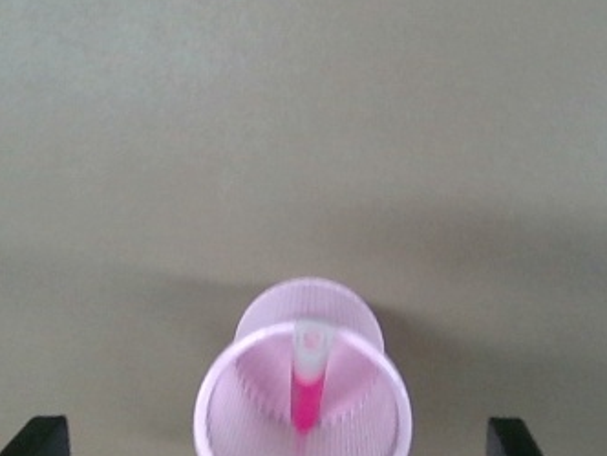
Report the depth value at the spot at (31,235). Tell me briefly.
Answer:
Close to 38.6 centimeters.
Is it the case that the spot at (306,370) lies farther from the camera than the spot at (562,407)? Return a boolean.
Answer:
false
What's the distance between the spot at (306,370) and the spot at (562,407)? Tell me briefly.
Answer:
Looks like 17.8 centimeters.
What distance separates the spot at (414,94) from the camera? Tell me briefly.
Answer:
It's about 37.0 centimeters away.
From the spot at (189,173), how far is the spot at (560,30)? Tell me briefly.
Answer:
21.0 centimeters or so.
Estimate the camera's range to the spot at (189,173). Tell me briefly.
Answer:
The depth is 37.9 centimeters.
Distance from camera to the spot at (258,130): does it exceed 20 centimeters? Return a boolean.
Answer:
true
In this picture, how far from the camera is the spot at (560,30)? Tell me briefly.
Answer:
It's 36.3 centimeters away.
